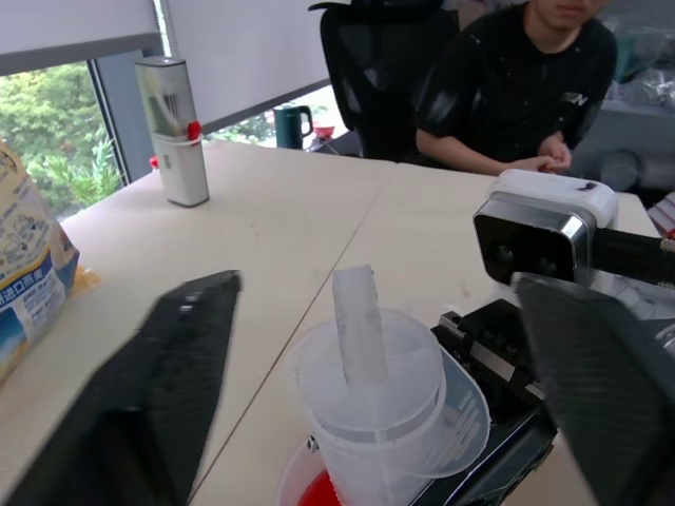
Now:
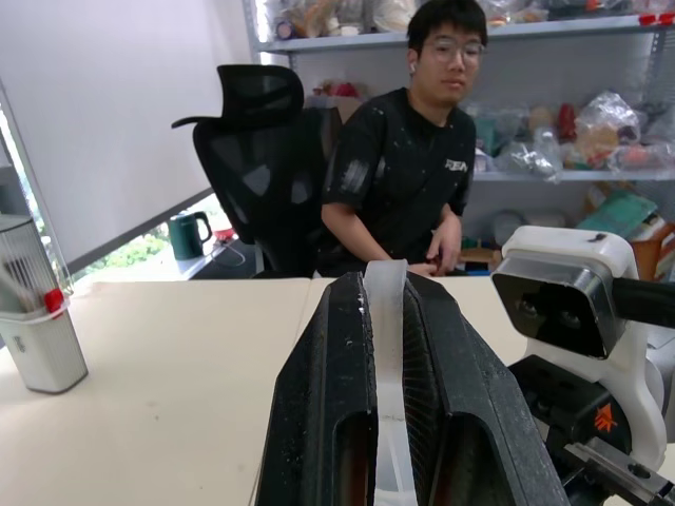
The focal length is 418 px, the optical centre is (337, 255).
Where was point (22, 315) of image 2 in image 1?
[171, 138]
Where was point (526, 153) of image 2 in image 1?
[662, 82]
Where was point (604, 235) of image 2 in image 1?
moved
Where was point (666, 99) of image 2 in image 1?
out of view
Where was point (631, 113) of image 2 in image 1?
out of view
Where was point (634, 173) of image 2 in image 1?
out of view
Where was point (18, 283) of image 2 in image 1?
[170, 113]
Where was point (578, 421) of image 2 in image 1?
moved
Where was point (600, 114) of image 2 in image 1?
out of view
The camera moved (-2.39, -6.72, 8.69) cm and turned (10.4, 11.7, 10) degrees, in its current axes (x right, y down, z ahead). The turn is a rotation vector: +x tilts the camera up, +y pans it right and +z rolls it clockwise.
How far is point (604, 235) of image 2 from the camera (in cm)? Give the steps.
In image 1: it moved, so can't triangulate
Depth ~ 14.8 cm
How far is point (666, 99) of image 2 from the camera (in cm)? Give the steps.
In image 1: out of view, so can't triangulate
Depth ~ 136.9 cm
